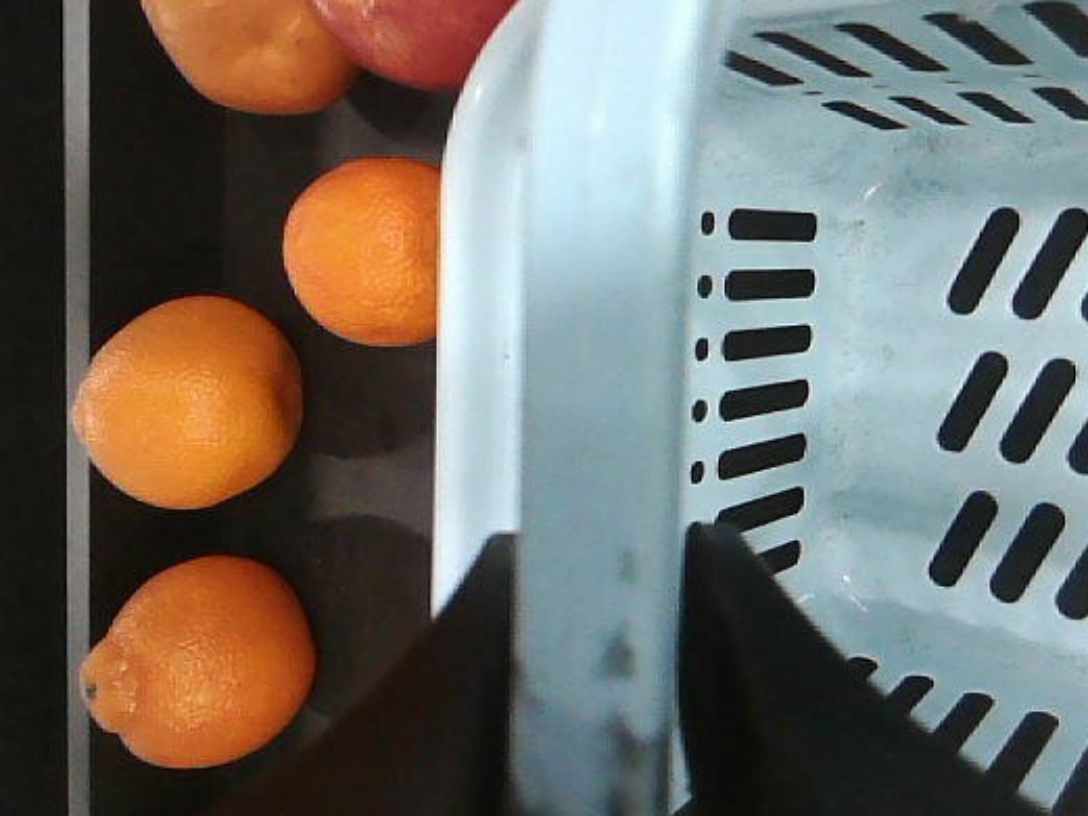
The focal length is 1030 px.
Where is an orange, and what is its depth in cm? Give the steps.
Pixel: (186, 405)
Endpoints: (92, 461), (289, 346)
Size in the image = sqrt((289 - 92)^2 + (461 - 346)^2) = 228 px
True size ≈ 9.3 cm
Depth = focal length * true size / size in the image = 1030 * 9.3 / 228 = 42.0 cm
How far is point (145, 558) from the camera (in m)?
0.508
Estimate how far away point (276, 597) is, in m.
0.469
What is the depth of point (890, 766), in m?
0.071
